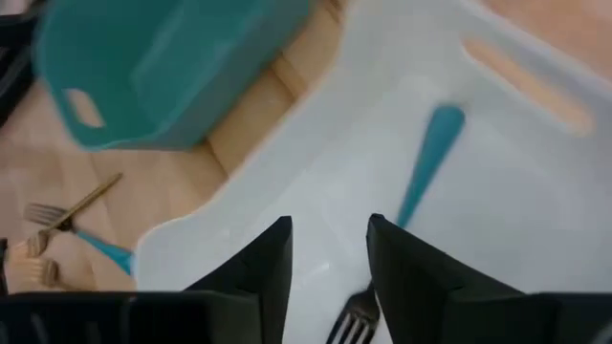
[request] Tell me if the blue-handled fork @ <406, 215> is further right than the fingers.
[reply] yes
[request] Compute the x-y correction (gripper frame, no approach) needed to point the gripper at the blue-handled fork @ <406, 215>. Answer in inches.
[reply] 1.9 in right / 1.1 in down
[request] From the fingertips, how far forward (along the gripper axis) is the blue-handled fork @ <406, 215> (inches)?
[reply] around 2.4 in
